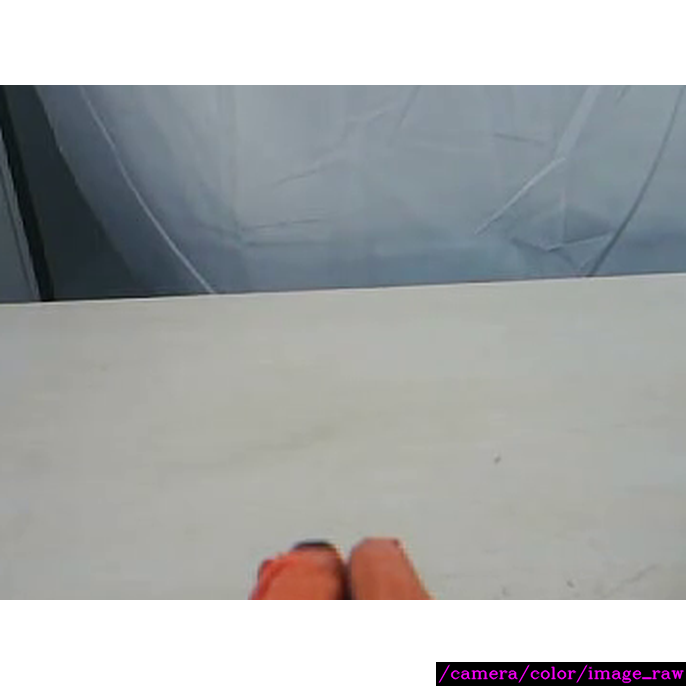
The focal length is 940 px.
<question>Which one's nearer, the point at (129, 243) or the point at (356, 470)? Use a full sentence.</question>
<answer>The nearer to the camera, of the point at (129, 243) and the point at (356, 470), is the point at (356, 470).</answer>
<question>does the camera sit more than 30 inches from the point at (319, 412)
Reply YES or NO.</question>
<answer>NO</answer>
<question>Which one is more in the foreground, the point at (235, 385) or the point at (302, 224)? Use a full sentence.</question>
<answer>For the point at (235, 385) versus the point at (302, 224), closer to the camera is the point at (235, 385).</answer>
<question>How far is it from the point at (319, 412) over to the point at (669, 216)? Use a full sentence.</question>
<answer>The distance from the point at (319, 412) to the point at (669, 216) is 14.1 inches.</answer>
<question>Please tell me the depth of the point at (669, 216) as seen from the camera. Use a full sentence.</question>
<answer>The point at (669, 216) lies at roughly 28.8 inches from the camera.</answer>
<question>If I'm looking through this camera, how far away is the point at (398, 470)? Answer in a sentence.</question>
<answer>The camera's distance to the point at (398, 470) comes out to 18.6 inches.</answer>
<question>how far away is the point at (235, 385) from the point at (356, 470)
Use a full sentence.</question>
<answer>The vector from the point at (356, 470) to the point at (235, 385) has a length of 4.6 inches.</answer>
